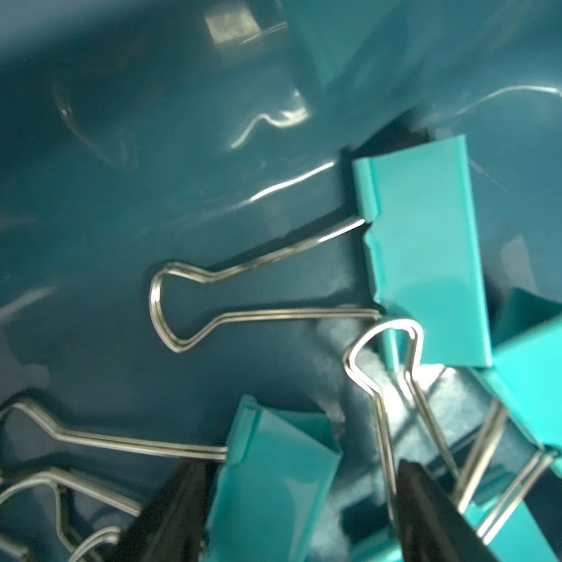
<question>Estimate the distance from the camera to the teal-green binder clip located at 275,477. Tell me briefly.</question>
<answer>Roughly 0.085 m.</answer>
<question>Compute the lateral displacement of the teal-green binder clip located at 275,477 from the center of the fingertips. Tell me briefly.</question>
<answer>For the teal-green binder clip located at 275,477: 0.005 m left.</answer>
